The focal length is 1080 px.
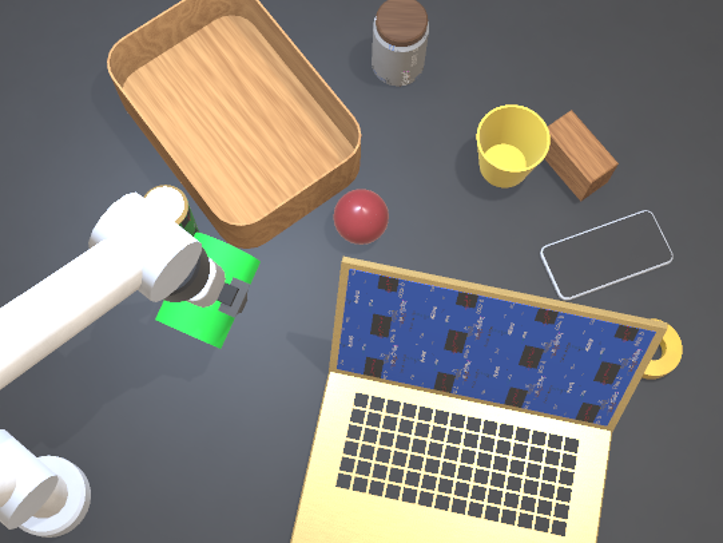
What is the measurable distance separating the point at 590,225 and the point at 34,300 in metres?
0.734

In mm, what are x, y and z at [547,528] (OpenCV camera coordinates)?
(208, 289, 1216)

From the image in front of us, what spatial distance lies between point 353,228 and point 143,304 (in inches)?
10.64

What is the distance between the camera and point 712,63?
141.3 centimetres

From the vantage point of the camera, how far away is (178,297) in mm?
1037

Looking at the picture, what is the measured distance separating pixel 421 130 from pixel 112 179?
0.394 meters

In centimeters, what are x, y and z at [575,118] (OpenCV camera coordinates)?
(26.0, -18.6, 131.9)

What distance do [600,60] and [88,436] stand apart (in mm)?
798

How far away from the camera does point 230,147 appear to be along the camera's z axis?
4.475ft

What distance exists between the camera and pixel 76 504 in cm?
119.4

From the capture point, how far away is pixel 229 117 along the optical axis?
1.377 m

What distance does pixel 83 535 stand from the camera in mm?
1218

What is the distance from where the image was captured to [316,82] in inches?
52.44

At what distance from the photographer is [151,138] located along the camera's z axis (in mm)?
1329
